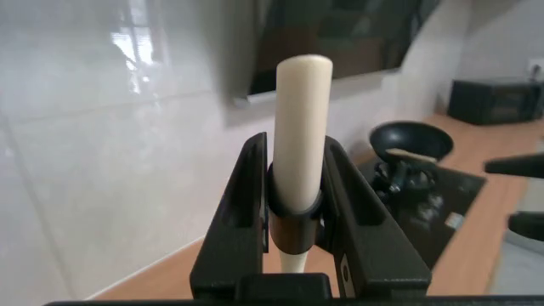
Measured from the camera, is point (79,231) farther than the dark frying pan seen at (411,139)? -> No
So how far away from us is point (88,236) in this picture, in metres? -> 0.577 m
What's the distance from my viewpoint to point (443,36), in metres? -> 1.559 m
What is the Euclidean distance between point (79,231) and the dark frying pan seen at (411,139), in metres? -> 1.159 m
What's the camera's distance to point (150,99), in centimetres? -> 58.9 cm
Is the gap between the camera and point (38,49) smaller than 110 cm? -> Yes
